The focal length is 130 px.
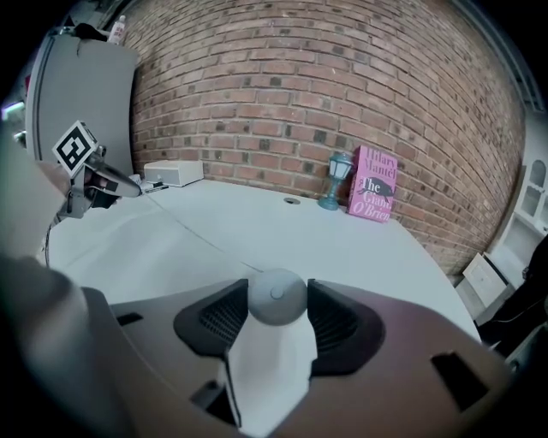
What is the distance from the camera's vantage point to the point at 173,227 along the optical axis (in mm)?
231

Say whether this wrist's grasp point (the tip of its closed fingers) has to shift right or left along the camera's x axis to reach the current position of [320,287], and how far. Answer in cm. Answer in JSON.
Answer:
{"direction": "right", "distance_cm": 4.1}

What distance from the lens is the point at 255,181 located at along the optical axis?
510mm

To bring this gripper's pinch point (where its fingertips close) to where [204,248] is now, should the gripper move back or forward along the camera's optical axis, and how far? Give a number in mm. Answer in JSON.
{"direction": "forward", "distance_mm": 96}

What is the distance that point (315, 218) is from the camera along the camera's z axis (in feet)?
1.142

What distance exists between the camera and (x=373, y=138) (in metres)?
0.357

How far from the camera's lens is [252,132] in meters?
0.419

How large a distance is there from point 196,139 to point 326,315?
26.47 inches

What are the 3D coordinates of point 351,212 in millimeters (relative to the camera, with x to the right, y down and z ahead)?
(243, -17, 391)

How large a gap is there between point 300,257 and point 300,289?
0.383 ft

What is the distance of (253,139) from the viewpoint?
0.430m

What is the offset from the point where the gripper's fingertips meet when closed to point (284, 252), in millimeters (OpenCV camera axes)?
(20, 9, 117)

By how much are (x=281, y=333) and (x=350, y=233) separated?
0.910ft

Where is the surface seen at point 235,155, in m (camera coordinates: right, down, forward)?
(-0.164, -0.248, 0.468)

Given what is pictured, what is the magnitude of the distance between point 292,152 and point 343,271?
410 millimetres

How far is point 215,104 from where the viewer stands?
37.6 centimetres

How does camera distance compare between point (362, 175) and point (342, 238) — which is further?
point (362, 175)

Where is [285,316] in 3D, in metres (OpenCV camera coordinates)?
(0.007, 0.082, 0.092)

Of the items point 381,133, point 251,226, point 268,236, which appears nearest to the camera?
point 268,236

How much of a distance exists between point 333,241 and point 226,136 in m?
0.517

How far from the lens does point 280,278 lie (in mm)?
112

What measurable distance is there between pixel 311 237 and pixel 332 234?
0.198ft

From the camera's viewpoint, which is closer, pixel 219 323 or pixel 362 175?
pixel 219 323

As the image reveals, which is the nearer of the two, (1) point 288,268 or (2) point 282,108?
(1) point 288,268

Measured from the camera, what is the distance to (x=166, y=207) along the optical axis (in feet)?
0.956

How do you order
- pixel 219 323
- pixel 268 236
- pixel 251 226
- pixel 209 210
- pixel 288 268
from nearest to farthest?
pixel 219 323, pixel 288 268, pixel 268 236, pixel 251 226, pixel 209 210

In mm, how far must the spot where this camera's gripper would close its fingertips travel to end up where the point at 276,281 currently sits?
8
